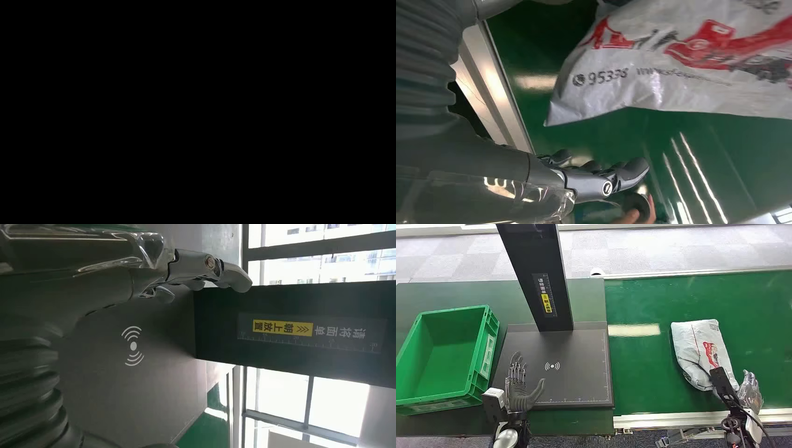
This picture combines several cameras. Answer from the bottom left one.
Operator: Kindly provide the distance between the point at (67, 341) and the point at (60, 363). (Unit: cm) Number only.
Robot: 2.3
Operator: Work out how far the point at (67, 341) is from the camera's viewpoint. (Unit: cm) Number only.
Robot: 20.1
Operator: Give me the range from the camera to the point at (60, 363). (Unit: cm) Number only.
Robot: 19.5
